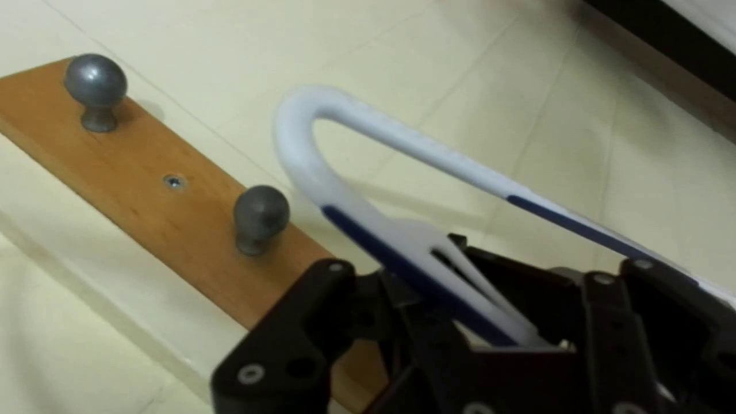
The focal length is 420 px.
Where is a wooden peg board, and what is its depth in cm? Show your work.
Position in the image: (113, 165)
Edges: (119, 226), (185, 141)
Apparent span = √((185 - 119)² + (226 - 141)²) = 108 px
Actual span ≈ 4.6 cm
Depth = focal length × actual span / apparent span = 420 × 4.6 / 108 = 17.9 cm
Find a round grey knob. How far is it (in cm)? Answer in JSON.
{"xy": [95, 82], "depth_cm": 15.5}
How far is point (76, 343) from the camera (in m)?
0.157
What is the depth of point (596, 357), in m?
0.080
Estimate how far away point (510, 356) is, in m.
0.091
